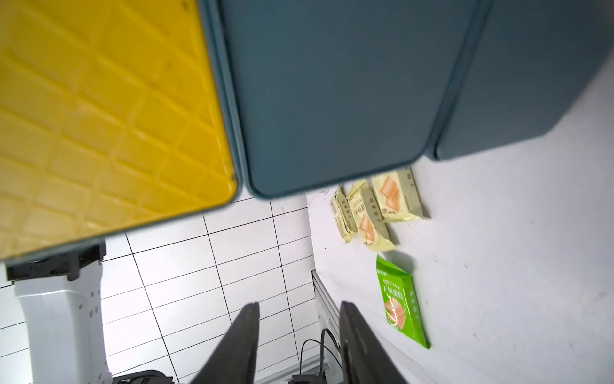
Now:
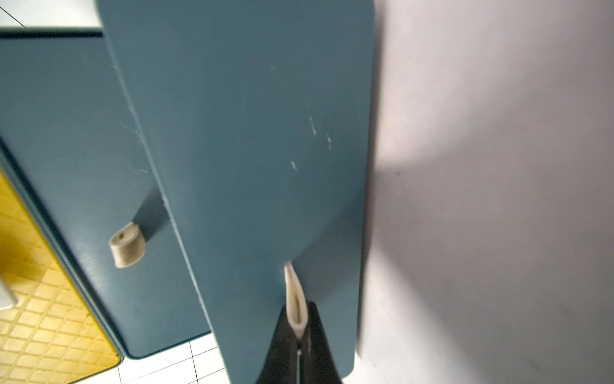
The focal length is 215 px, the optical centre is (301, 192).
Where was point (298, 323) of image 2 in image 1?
moved
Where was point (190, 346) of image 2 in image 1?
[213, 255]
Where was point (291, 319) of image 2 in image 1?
moved
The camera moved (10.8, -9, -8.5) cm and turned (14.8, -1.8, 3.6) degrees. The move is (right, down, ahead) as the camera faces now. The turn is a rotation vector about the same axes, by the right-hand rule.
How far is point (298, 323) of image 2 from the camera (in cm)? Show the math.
Match in image 1: it moved, so can't triangulate
Depth by eye ≈ 7.8 cm
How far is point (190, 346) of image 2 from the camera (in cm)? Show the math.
Match in image 1: (213, 255)
Lens distortion: small, but non-square pixels can throw off triangulation
Depth by eye ≈ 59.5 cm
